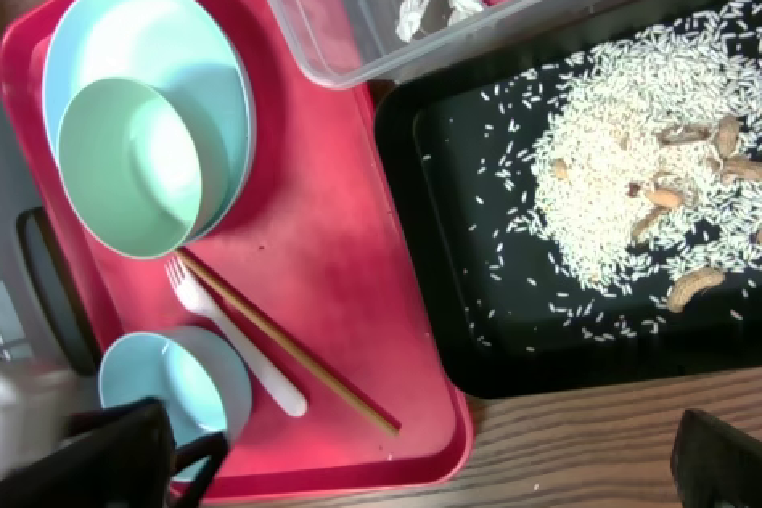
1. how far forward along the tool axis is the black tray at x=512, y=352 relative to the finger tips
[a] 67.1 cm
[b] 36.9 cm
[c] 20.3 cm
c
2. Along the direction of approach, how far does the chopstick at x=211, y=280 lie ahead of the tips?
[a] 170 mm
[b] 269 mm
b
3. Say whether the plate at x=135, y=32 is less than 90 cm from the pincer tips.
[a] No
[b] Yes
b
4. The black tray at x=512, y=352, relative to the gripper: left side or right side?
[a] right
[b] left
a
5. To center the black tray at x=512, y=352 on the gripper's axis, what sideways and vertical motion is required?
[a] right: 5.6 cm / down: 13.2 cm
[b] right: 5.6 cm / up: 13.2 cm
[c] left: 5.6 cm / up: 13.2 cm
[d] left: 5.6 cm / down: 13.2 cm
a
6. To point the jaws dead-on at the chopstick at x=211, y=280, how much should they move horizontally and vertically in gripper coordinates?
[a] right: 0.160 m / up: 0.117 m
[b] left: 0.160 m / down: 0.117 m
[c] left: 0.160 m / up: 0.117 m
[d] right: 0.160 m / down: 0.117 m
b
